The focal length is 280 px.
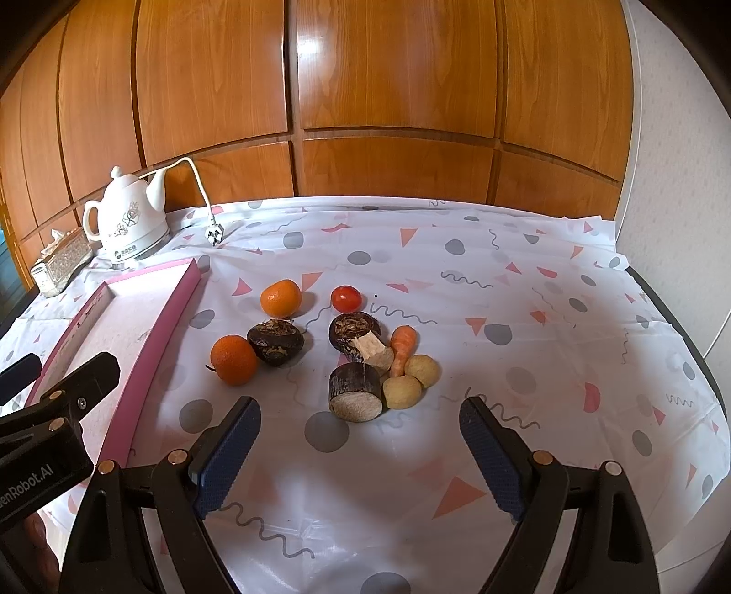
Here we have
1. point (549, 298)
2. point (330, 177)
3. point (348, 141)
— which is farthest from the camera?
point (330, 177)

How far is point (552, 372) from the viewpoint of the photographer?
0.695 feet

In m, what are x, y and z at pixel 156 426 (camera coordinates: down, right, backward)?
(0.085, -0.161, -0.167)

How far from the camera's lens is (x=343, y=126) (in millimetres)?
419

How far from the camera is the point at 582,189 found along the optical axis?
432 mm

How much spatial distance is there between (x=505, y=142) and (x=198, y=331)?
58.7cm

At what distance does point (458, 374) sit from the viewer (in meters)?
0.218

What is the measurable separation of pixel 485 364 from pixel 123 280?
1.569 feet

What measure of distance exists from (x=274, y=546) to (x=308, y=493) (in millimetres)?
41

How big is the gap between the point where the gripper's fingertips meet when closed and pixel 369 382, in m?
0.049

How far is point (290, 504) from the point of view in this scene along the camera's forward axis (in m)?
0.137

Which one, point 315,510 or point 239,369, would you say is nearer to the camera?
point 315,510

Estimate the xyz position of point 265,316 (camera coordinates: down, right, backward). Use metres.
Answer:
(-0.002, -0.094, -0.273)

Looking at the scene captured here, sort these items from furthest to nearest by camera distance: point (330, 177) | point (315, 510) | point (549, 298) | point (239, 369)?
point (330, 177) > point (549, 298) > point (239, 369) > point (315, 510)

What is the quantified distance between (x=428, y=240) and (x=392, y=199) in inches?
6.32

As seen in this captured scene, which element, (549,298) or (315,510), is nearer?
(315,510)

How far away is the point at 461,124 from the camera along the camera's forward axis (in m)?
0.398

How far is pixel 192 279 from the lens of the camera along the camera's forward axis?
0.994 feet

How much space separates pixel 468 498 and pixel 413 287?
0.230 metres

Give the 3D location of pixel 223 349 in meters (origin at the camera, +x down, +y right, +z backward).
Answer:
(0.023, -0.101, -0.192)

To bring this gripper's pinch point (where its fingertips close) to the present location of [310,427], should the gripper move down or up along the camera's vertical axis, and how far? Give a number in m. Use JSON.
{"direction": "down", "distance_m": 0.038}

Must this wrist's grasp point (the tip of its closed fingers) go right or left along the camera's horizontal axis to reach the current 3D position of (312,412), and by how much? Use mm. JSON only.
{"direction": "left", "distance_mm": 35}

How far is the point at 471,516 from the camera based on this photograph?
127 millimetres

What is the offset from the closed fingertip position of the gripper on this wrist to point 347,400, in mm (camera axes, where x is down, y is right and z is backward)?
(16, -9, -44)

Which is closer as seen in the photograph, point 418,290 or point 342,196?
point 418,290

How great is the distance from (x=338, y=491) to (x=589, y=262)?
52.5 centimetres

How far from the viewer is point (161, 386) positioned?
0.197 metres
